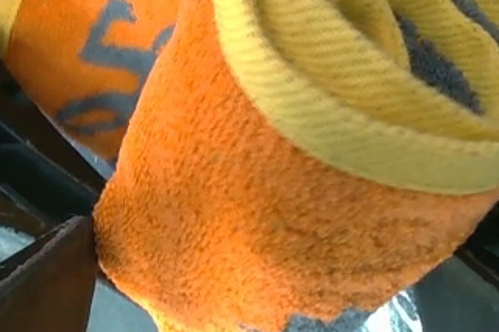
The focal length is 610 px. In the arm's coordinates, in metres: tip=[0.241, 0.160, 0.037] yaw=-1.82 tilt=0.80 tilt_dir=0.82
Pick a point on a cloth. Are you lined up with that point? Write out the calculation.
Cloth: at (354, 83)
Spot straight below the gripper: (322, 184)
Error right in the picture: about 0.037 m
Error up in the picture: about 0.055 m
Picture right, in the arm's axes = (cos(yaw), sin(yaw)) = (cos(-1.82), sin(-1.82)) = (-0.247, -0.969)
Picture up, in the arm's axes = (-sin(yaw), cos(yaw)) = (0.969, -0.247)
Move = error right * picture right + error up * picture up = 0.037 * (-0.247, -0.969) + 0.055 * (0.969, -0.247) = (0.044, -0.049) m
New position = tip + move = (0.241, 0.160) + (0.044, -0.049) = (0.285, 0.111) m
Length of the move = sqrt(0.044^2 + (-0.049)^2) = 0.066 m
Lined up (within 0.02 m)? 0.066 >= 0.02, so no
